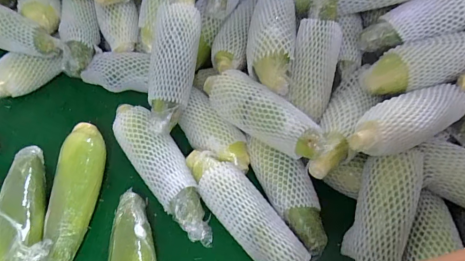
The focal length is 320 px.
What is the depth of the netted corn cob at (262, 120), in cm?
49.4
